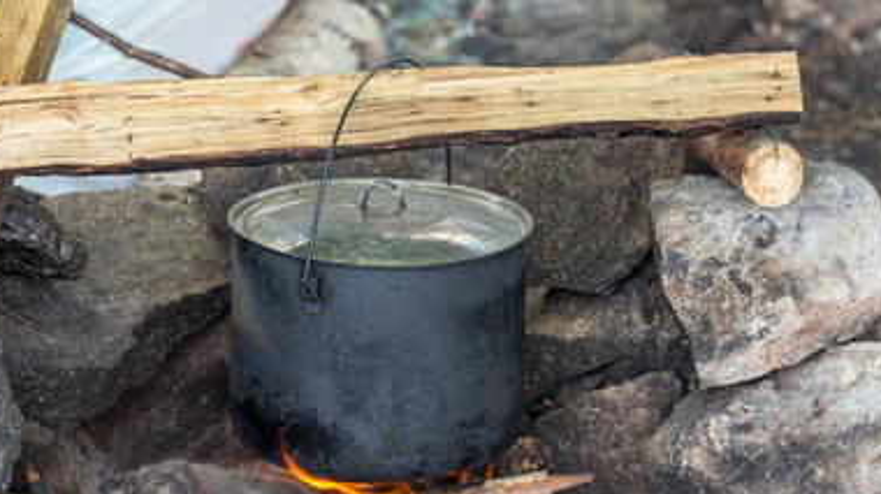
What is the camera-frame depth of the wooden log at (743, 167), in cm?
274.4
